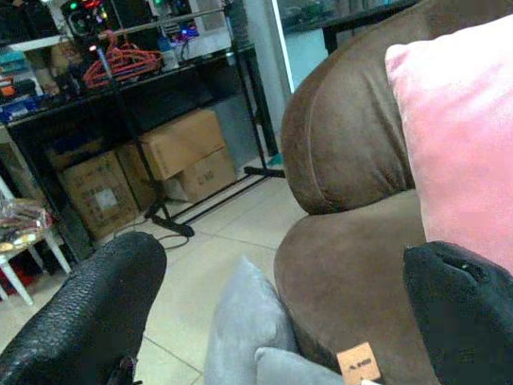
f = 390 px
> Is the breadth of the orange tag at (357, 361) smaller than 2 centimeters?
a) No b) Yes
a
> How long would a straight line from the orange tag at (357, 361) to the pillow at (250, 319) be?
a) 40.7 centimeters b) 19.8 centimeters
b
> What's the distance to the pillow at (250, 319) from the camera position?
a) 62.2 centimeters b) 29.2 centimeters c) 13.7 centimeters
a
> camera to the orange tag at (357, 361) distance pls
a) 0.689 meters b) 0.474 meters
b
